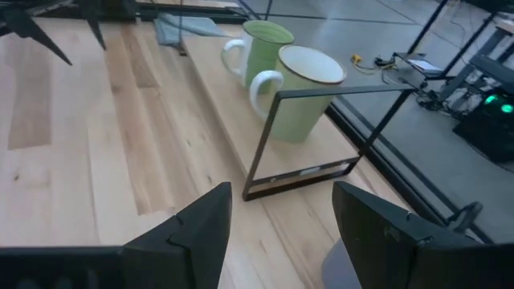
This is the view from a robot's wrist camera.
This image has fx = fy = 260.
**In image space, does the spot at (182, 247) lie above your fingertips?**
No.

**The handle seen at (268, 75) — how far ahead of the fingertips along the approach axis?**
It's 24.4 centimetres.

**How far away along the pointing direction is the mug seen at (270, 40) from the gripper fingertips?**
That'd be 37.6 centimetres.

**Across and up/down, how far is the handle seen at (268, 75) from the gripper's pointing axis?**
It's 0.3 centimetres to the right and 2.3 centimetres up in the gripper's frame.

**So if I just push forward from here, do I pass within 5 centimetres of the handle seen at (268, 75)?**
yes

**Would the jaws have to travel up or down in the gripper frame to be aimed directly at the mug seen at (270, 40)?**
In the gripper's frame, the vertical direction toward the mug seen at (270, 40) is up.

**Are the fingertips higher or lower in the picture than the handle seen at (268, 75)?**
In the picture, the fingertips appear lower than the handle seen at (268, 75).

